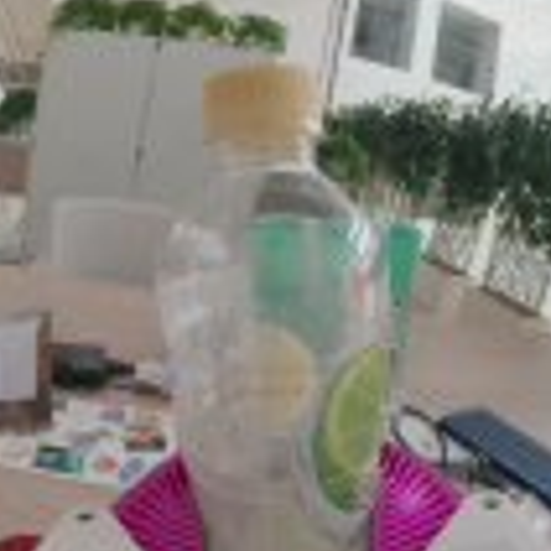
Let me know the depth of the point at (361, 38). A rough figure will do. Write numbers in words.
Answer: six hundred eighty-four centimetres
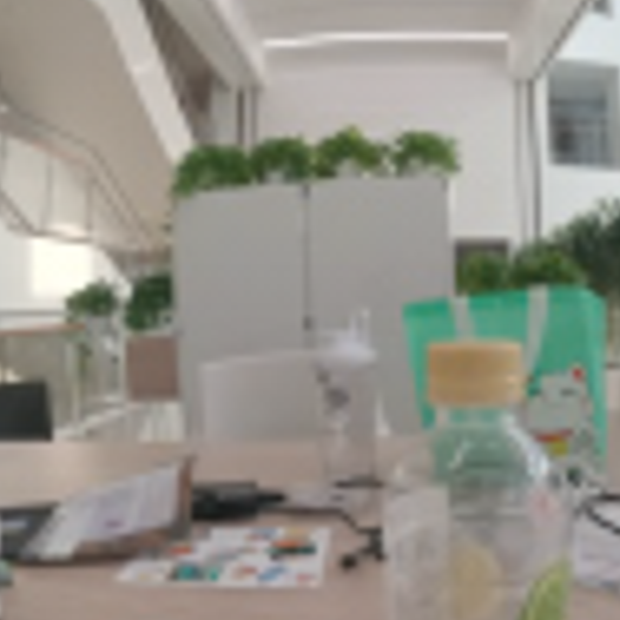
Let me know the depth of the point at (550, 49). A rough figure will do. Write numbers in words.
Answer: seven hundred seven centimetres
